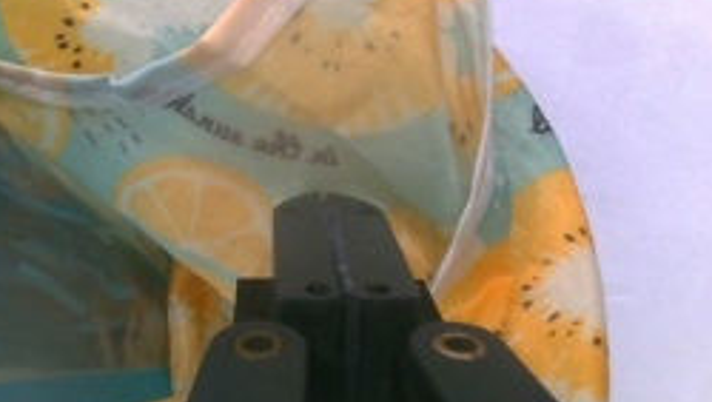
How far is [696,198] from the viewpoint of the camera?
23.1cm

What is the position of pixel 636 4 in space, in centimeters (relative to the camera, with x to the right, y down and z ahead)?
(10.5, -7.5, 25.2)

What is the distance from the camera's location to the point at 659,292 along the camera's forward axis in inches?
8.76

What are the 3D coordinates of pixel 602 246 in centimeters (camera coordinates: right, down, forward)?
(8.4, 1.6, 22.7)

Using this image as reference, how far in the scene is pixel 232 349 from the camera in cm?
6.9

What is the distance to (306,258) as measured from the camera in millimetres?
91

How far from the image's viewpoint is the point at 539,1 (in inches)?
9.95

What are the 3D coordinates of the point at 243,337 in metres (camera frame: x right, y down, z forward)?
(-0.013, 0.016, 0.072)

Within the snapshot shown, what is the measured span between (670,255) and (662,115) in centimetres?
5.1

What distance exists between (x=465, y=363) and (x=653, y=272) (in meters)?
0.177

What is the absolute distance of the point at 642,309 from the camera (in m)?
0.221

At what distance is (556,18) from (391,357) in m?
0.205

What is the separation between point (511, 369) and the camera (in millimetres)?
70

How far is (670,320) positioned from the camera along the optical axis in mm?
220

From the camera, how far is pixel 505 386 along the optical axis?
0.067 metres
